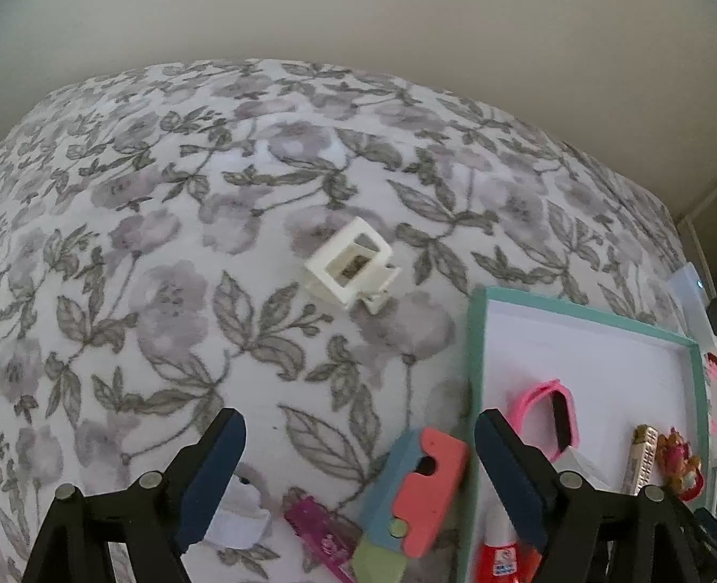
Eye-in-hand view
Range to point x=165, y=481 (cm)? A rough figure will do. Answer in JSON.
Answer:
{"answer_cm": 6}
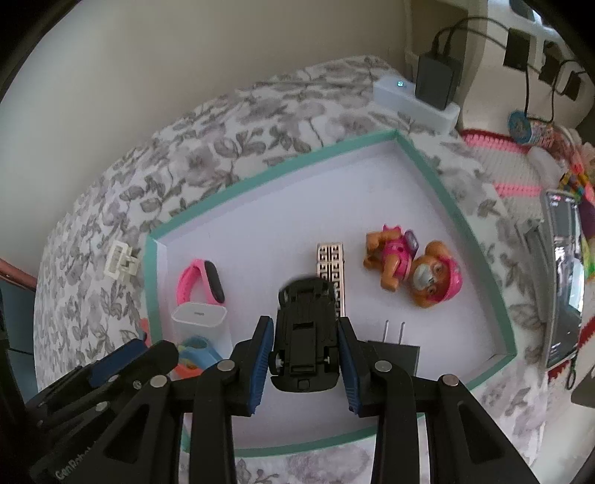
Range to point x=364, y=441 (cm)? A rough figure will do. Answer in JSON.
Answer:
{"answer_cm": 14}
